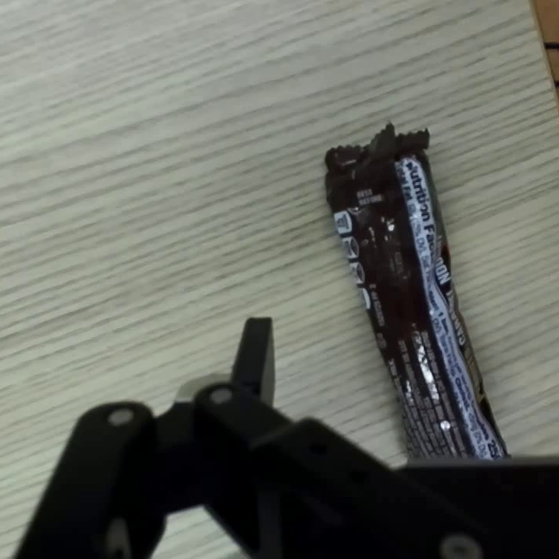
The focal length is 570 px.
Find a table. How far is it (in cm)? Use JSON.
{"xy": [88, 195], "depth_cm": 18.7}
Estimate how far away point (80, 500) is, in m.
0.088
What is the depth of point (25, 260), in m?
0.188
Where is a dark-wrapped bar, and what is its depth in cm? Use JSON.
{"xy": [413, 310], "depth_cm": 17.8}
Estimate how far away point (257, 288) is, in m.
0.198
